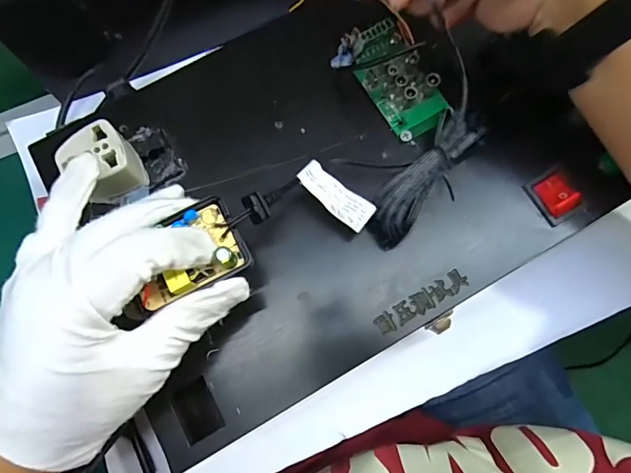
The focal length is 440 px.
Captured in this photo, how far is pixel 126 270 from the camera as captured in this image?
165 mm

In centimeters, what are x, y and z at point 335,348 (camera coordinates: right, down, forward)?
(1.1, 6.3, 24.8)

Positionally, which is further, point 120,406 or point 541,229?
point 541,229

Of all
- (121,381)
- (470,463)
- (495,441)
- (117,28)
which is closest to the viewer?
(121,381)

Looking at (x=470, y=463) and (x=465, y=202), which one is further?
(x=465, y=202)

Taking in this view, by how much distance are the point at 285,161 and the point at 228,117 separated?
50 mm

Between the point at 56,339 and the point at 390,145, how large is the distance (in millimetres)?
211

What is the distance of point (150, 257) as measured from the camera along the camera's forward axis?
0.17 m

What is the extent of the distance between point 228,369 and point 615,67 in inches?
10.52

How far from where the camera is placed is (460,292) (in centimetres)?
25.7

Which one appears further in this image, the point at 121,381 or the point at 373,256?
the point at 373,256

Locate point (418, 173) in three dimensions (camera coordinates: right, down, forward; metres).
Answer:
(0.059, -0.036, 0.254)

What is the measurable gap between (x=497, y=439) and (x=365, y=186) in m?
0.18

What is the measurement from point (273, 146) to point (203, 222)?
91mm

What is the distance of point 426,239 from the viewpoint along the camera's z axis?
26.9cm

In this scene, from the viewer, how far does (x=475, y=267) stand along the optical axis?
261 mm

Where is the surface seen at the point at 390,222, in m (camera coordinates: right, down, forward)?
(0.042, -0.008, 0.247)

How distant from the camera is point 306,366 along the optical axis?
245mm

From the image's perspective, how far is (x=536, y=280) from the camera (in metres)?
0.32

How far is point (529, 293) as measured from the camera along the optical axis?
0.32 metres

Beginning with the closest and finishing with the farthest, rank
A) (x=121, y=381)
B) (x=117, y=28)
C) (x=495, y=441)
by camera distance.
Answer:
(x=121, y=381) → (x=495, y=441) → (x=117, y=28)

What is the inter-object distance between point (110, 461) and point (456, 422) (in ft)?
0.92

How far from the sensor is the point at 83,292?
0.16 metres
